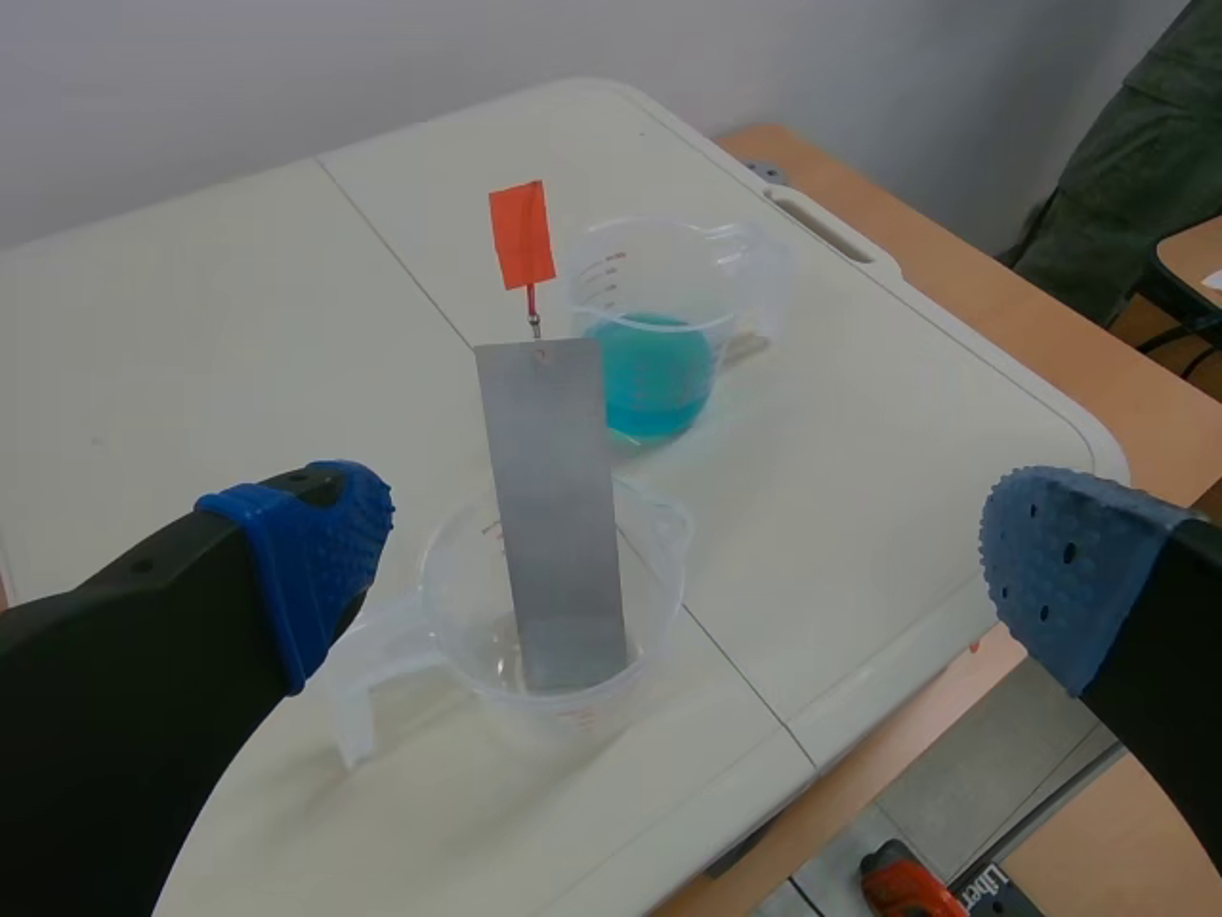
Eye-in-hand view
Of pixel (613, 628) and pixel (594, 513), pixel (594, 513) is higher.
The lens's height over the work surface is 32.5 cm.
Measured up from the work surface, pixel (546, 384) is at 15.3 cm.
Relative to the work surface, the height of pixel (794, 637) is 0.0 cm.
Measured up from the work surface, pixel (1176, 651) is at 25.2 cm.
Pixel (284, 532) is 24.7 cm above the work surface.
